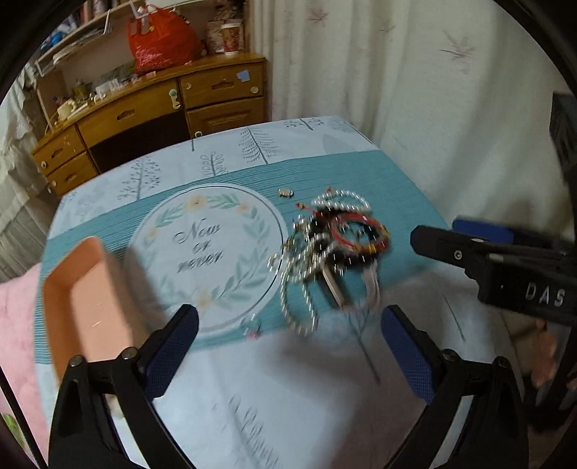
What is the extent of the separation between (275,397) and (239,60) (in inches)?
38.06

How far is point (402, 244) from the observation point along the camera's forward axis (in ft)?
0.812

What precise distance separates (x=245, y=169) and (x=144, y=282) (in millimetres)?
211

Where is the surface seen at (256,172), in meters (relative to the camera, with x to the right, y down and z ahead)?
(-0.044, -0.104, 0.309)

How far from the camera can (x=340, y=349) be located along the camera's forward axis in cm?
18.2

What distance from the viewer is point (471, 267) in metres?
0.083

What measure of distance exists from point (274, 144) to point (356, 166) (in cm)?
14.2

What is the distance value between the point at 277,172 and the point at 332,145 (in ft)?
0.410

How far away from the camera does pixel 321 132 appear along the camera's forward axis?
38.4 centimetres

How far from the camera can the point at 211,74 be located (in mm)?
629

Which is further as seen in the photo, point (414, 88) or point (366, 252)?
point (414, 88)

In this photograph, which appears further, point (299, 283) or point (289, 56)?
point (289, 56)

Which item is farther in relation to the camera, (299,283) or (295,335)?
(299,283)

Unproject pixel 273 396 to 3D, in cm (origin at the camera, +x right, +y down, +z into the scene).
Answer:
(-1.2, 13.0, 15.8)

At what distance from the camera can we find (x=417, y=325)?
0.192 metres

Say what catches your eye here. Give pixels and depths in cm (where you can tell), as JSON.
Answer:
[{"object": "empty peach box", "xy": [87, 299]}, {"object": "wooden desk", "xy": [152, 115], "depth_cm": 66.4}, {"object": "tiny pink-stone ring", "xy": [252, 330]}]

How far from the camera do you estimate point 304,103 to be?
561 millimetres

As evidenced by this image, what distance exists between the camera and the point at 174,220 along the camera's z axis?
257 millimetres
